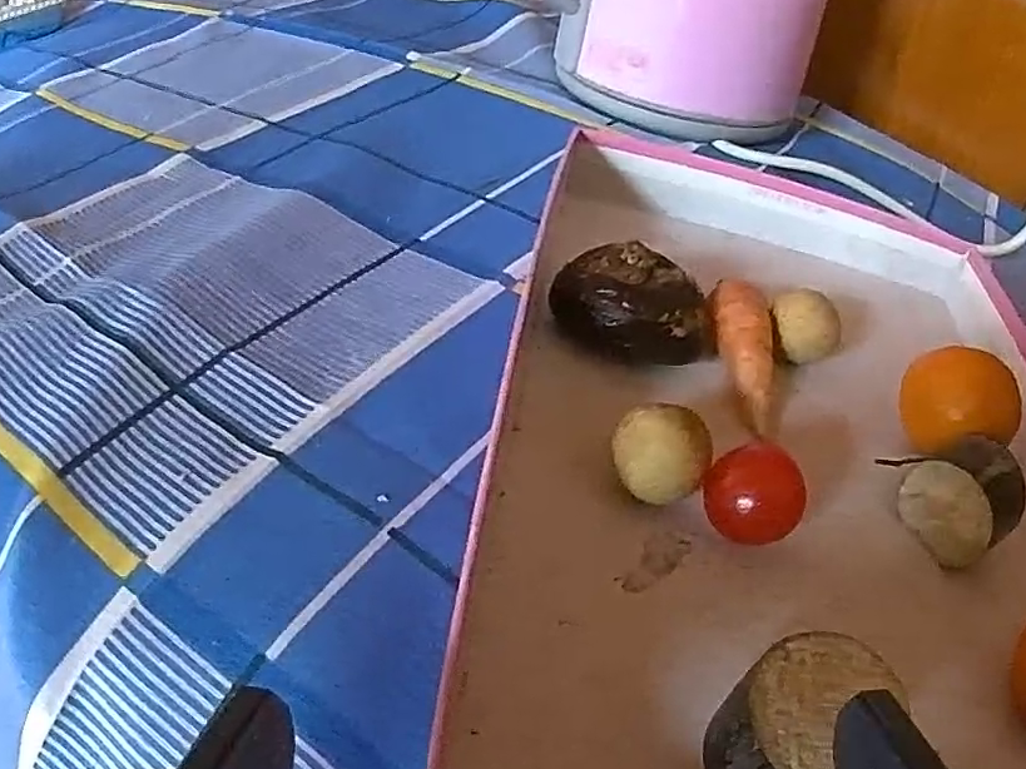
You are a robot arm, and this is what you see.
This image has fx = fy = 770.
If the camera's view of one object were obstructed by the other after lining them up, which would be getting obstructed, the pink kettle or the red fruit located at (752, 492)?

the pink kettle

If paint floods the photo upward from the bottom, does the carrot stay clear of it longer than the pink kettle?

no

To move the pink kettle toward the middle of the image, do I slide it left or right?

left

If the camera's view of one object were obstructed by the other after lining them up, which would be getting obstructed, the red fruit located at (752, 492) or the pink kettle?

the pink kettle

